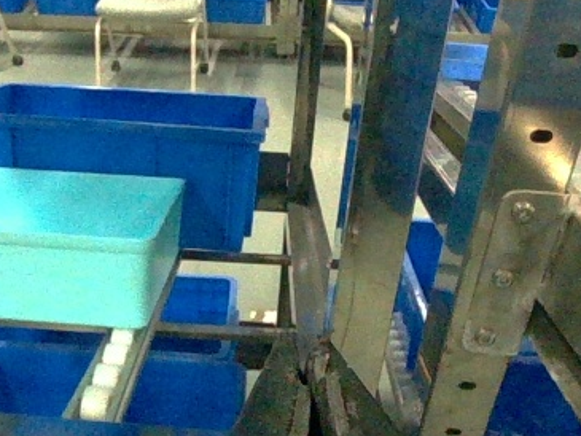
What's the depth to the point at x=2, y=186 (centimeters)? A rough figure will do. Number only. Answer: 83
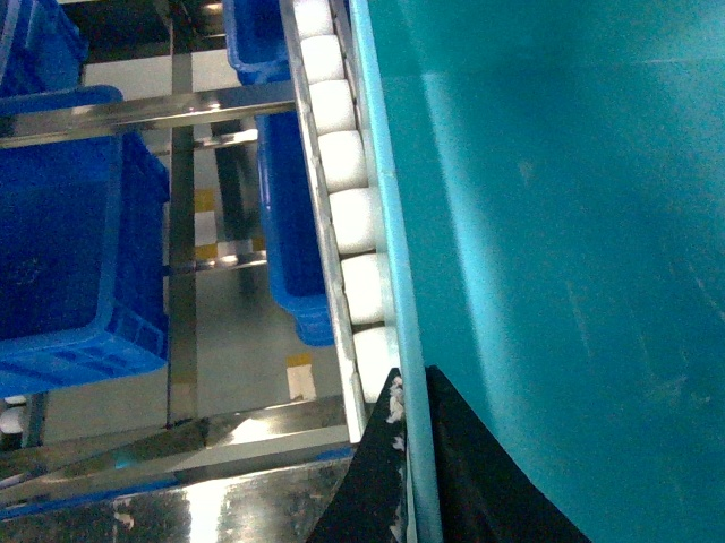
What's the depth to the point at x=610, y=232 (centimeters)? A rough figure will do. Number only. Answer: 20
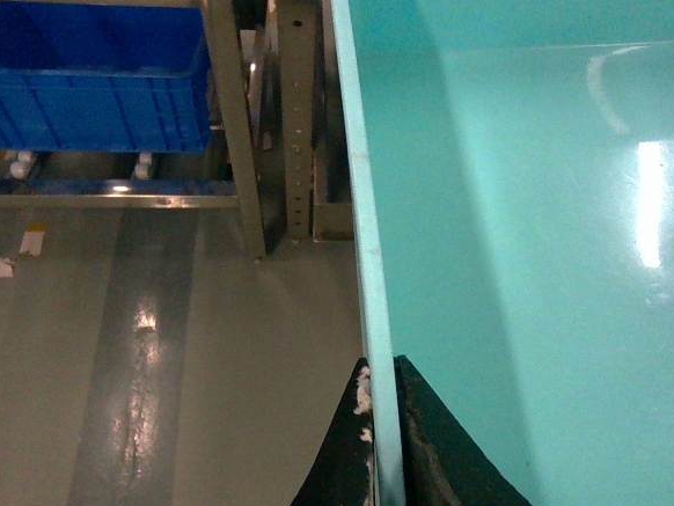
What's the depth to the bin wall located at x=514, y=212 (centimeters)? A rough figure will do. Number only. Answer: 19
